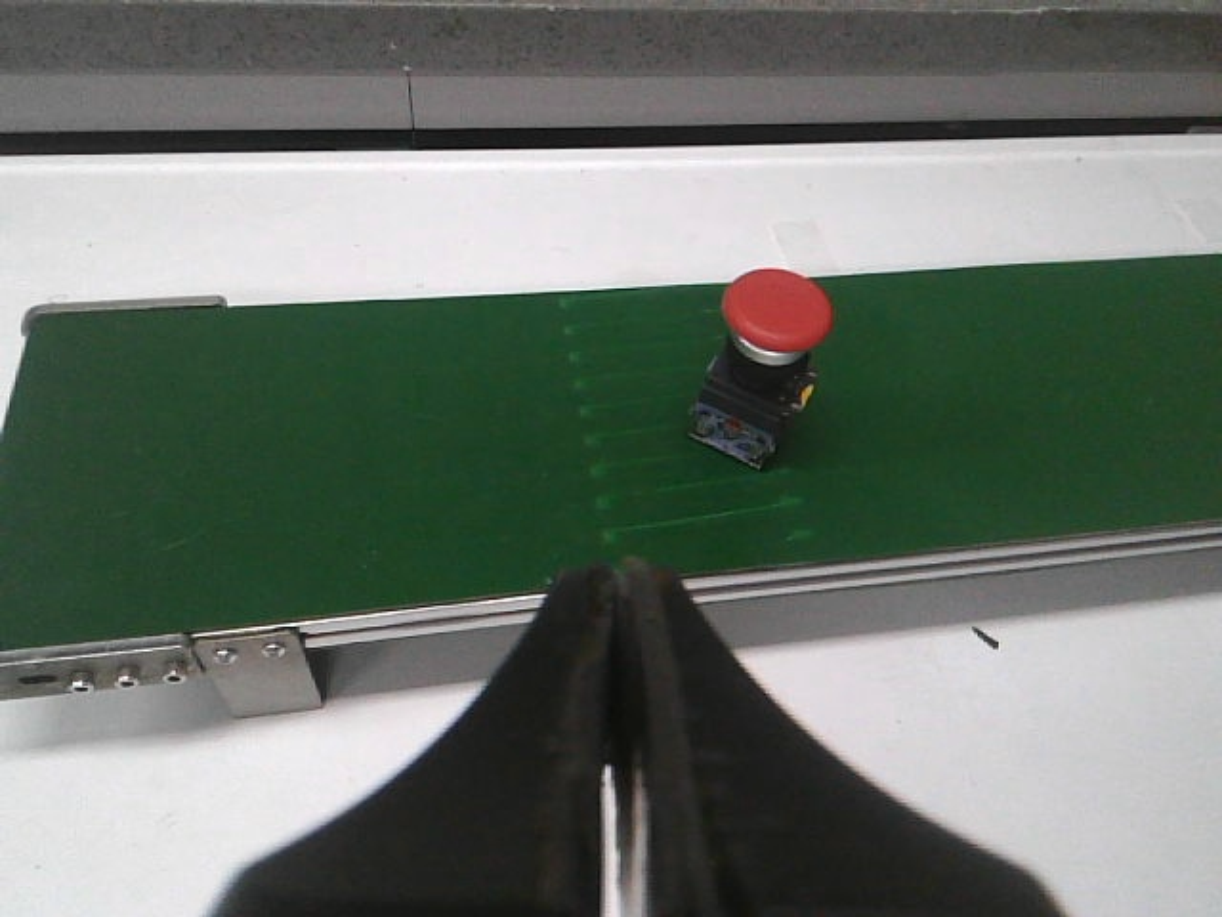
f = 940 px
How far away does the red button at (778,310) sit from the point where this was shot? Around 32.6 cm.
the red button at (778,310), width Around 3.8 cm.
